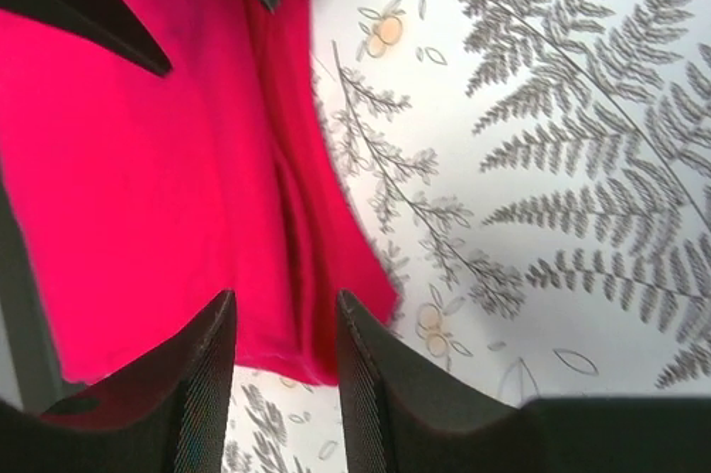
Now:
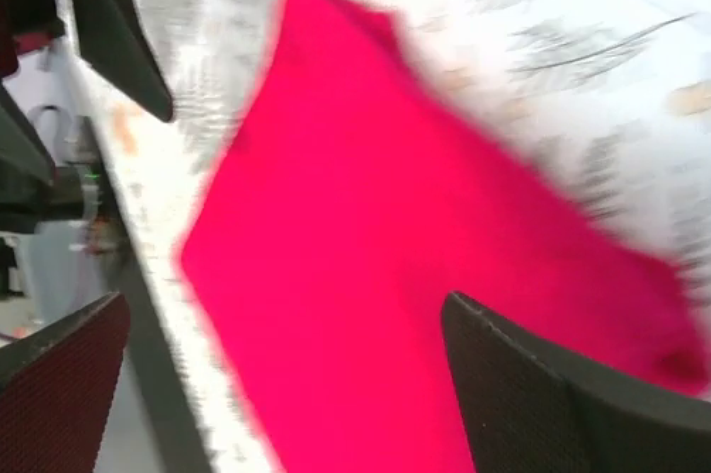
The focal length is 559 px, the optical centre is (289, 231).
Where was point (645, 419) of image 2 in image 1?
on the gripper
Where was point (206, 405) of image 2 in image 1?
hidden
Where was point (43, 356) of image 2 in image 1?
on the gripper
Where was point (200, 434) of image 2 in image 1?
hidden
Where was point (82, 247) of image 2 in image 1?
out of view
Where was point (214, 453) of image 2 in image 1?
hidden
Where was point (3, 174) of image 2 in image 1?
out of view
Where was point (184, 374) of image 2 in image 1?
hidden
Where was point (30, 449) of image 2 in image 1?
on the gripper
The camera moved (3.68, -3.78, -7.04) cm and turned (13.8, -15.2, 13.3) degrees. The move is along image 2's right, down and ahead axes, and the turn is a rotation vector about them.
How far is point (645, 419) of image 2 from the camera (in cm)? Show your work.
Match in image 1: it moves with the camera, so can't triangulate
Depth ~ 6.6 cm
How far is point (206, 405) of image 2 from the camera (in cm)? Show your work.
Match in image 1: hidden, so can't triangulate
Depth ~ 44.4 cm
